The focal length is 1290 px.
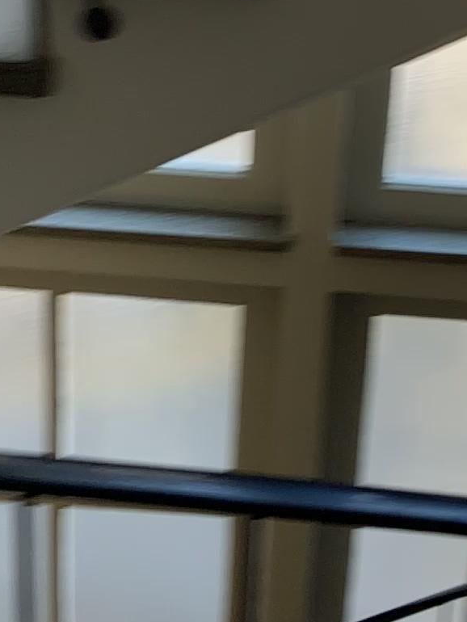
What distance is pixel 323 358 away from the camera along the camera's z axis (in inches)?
162

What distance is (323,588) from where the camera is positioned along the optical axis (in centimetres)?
477

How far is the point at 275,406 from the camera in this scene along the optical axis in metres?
4.30

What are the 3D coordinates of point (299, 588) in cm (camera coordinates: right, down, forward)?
(24, 99, 478)

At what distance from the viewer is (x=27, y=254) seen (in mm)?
4041

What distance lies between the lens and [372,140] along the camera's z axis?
382cm

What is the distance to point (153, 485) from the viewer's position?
120 cm

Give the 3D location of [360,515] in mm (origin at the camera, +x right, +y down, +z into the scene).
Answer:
(113, 180, 1162)

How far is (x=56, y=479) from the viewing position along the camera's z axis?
4.01 ft

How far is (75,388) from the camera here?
15.0 feet

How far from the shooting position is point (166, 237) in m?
4.00
